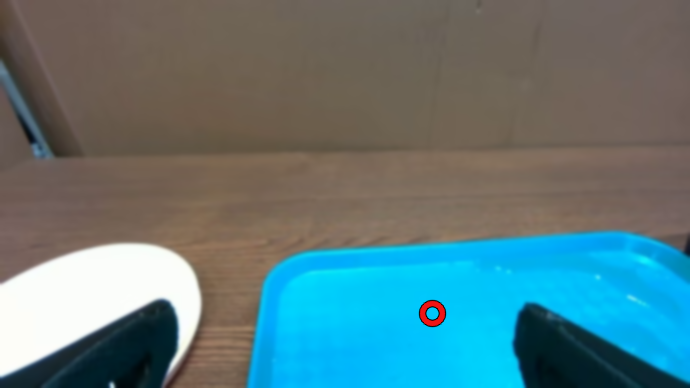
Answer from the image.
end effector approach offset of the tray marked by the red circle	154 mm
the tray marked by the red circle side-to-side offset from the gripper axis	right by 74 mm
